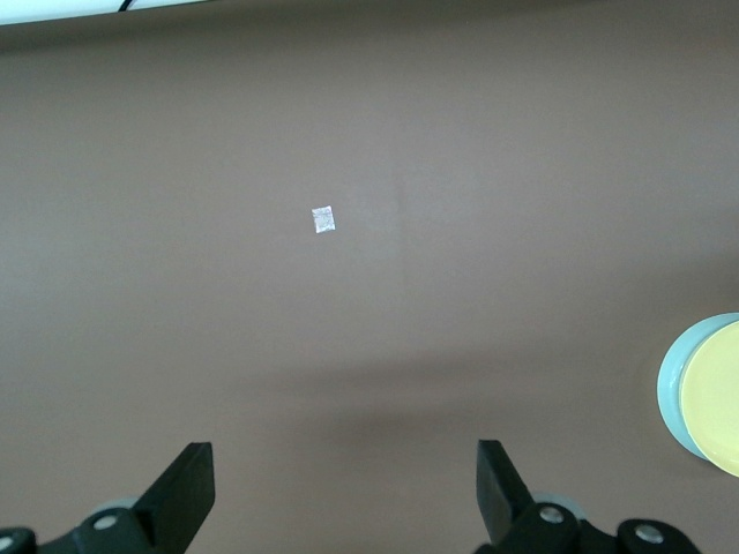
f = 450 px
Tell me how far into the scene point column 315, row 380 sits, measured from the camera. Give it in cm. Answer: 55.0
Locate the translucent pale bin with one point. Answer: not found
